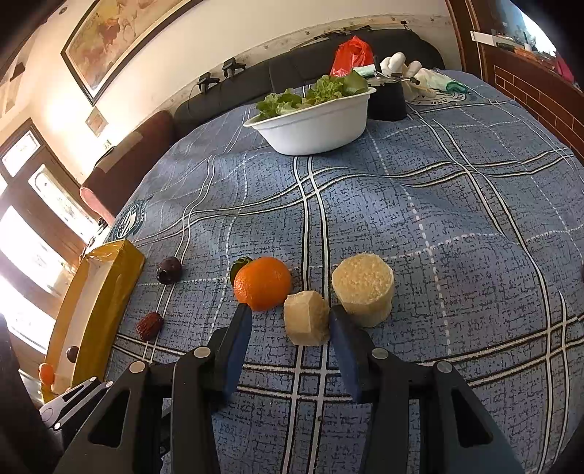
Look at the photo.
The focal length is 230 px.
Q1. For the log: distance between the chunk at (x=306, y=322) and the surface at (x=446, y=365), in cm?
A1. 6.9

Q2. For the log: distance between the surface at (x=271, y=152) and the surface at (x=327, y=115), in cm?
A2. 9.2

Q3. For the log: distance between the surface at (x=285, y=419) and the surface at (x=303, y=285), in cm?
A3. 8.6

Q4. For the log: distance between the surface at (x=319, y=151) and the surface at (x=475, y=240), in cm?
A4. 16.1

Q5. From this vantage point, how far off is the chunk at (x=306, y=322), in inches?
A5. 4.2

